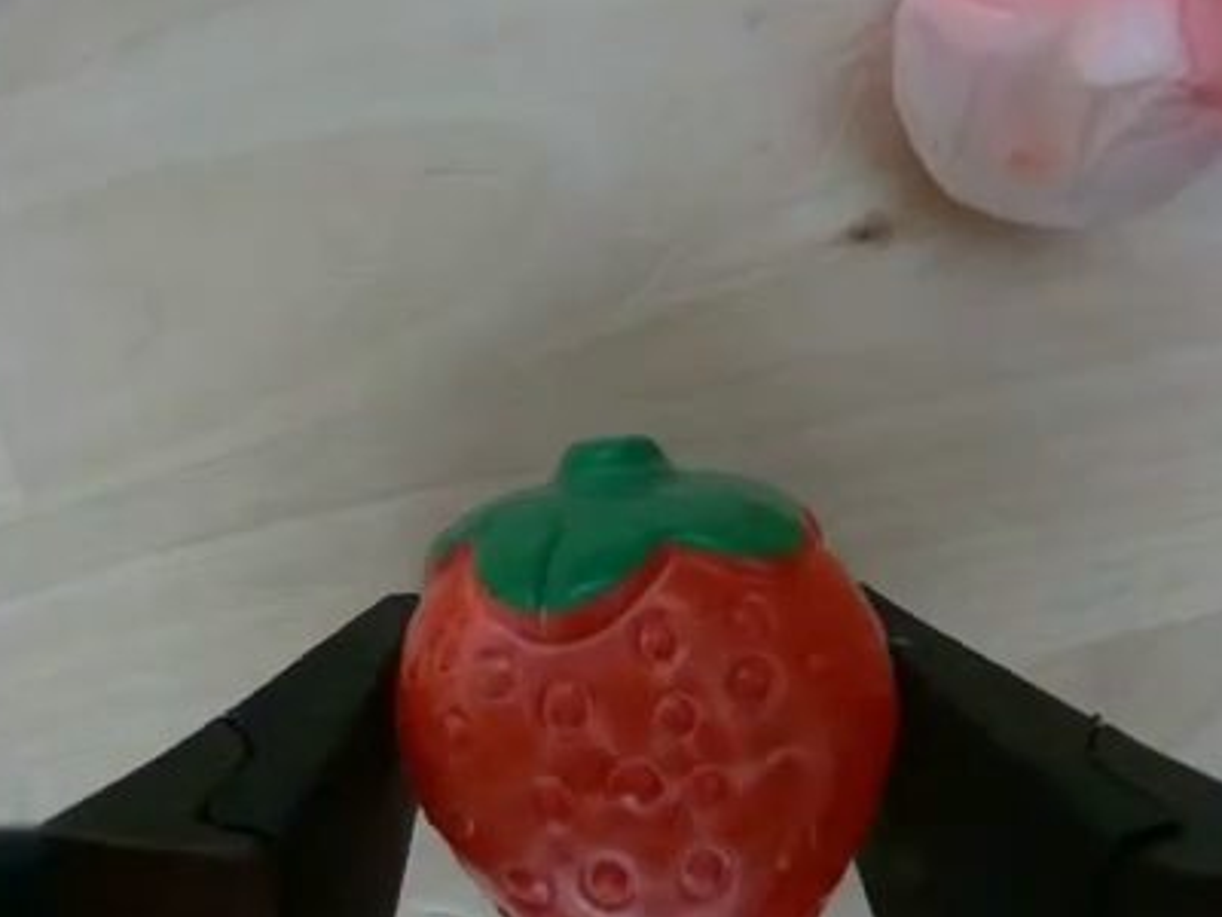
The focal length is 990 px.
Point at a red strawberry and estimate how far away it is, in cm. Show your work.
Pixel: (640, 735)
Edge pixels: (467, 866), (851, 578)
Size in pixels = sqrt((851 - 467)^2 + (866 - 578)^2) = 480 px
True size ≈ 3.7 cm
Depth = focal length * true size / size in pixels = 990 * 3.7 / 480 = 7.6 cm
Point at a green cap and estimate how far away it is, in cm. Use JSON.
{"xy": [615, 511], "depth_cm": 7.8}
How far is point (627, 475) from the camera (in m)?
0.084
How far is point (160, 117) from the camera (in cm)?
10.8
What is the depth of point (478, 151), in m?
0.105
